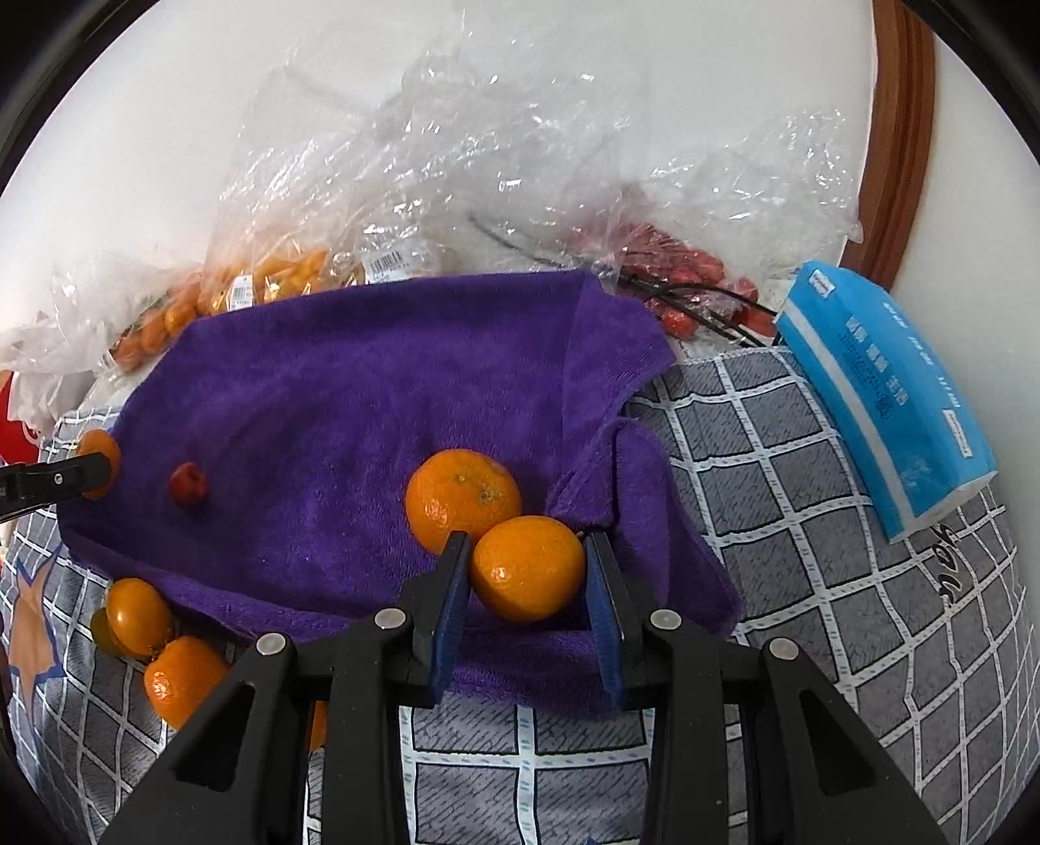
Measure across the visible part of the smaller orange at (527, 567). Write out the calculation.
Real size ~ 3.1 cm
Edges: (527, 515), (527, 623)
Size in pixels = 623 - 515 = 108 px
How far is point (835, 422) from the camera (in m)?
0.171
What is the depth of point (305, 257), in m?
0.280
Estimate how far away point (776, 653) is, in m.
0.061
